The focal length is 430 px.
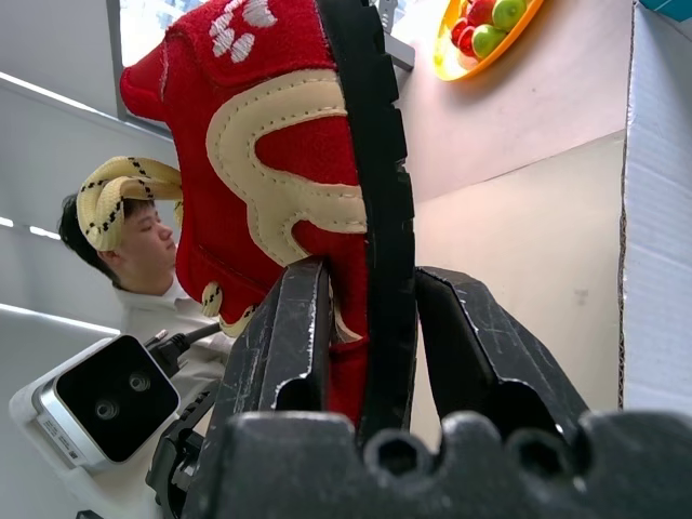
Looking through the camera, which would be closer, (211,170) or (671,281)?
(211,170)

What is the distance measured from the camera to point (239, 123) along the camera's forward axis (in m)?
0.10

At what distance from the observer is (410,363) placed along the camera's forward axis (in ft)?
0.30

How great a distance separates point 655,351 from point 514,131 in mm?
235

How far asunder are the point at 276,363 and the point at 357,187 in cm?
4.3

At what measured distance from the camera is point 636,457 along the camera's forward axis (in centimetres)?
4.9

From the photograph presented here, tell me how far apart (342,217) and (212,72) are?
0.143 ft

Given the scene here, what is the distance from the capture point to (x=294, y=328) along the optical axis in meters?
0.07

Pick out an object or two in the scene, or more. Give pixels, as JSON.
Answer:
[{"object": "person", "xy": [131, 249]}]

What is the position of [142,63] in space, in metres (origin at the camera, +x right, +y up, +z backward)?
(-0.052, 0.051, -0.111)

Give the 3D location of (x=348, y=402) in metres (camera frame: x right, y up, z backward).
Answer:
(0.002, -0.033, -0.098)

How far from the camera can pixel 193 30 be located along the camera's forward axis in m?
0.10

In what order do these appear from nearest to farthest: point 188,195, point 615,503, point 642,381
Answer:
point 615,503, point 188,195, point 642,381

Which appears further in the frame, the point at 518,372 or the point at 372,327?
the point at 372,327

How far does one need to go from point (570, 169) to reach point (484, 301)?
0.880ft

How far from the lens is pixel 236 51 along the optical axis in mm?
91

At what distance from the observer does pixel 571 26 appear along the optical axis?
34.5cm

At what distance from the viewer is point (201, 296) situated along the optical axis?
143 millimetres
